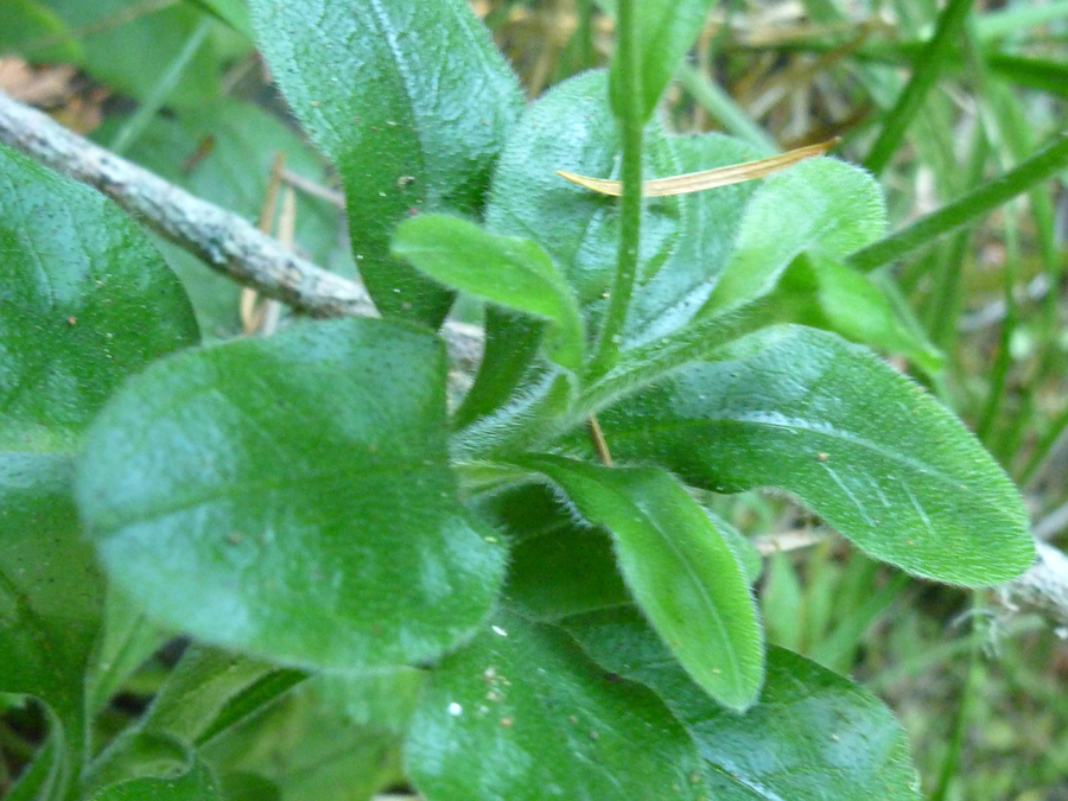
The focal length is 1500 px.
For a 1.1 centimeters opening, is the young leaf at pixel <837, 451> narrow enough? No
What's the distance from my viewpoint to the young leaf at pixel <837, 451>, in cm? 22.3 centimeters
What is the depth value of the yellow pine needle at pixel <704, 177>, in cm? 24.5 centimeters
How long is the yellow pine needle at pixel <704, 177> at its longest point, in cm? 4.5 centimeters
